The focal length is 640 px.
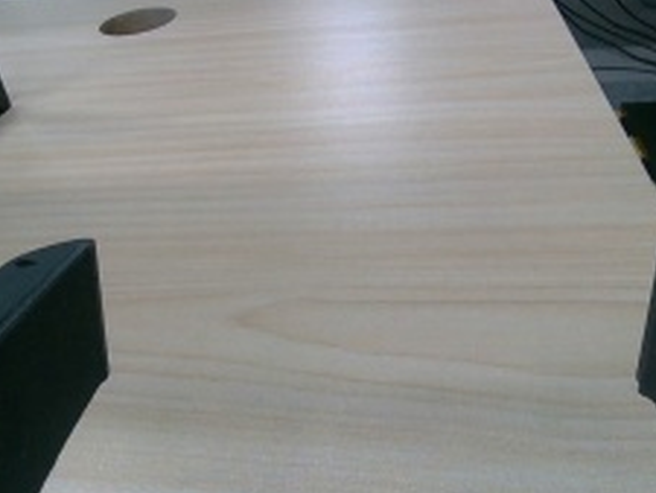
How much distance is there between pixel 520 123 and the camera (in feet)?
1.00

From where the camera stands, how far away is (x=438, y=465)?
0.17 metres

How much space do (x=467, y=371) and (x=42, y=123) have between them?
284 millimetres

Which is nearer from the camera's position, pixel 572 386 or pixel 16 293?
pixel 16 293

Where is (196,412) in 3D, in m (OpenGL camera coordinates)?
(-0.040, -0.050, -0.194)

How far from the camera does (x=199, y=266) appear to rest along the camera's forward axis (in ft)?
0.81

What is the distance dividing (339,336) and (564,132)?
15.9 cm

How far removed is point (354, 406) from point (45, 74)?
0.34 meters

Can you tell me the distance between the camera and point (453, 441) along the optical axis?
17.8 centimetres

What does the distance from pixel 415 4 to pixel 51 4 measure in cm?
31.8

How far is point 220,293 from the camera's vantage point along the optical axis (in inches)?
9.22

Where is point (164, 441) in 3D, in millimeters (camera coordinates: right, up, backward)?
(-48, -57, -186)

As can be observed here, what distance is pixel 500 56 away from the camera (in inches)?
14.32

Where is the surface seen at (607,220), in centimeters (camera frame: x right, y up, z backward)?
(10.7, 1.0, -24.5)

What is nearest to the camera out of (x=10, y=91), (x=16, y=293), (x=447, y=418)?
(x=16, y=293)

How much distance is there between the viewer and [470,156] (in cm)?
28.8

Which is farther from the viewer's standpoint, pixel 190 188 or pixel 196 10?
pixel 196 10

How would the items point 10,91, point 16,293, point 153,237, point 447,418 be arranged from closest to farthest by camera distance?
point 16,293
point 447,418
point 153,237
point 10,91

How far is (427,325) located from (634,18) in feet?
5.22

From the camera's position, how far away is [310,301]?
22.6 cm

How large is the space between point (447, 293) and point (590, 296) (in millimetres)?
47

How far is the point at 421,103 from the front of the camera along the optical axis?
330mm

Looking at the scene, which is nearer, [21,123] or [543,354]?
[543,354]
